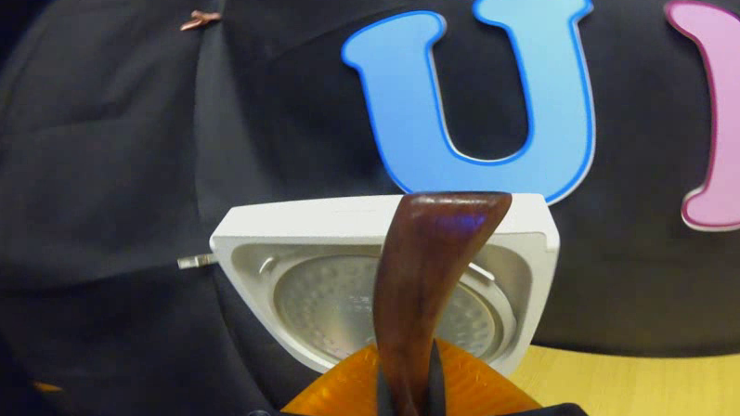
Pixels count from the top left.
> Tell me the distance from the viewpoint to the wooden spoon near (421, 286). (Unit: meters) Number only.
0.080
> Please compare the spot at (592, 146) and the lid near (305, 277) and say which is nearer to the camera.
lid near (305, 277)
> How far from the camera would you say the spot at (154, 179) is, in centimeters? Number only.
51.0
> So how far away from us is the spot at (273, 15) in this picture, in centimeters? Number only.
39.7
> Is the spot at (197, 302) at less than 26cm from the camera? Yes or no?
No
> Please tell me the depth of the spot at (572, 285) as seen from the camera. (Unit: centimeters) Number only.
32.3
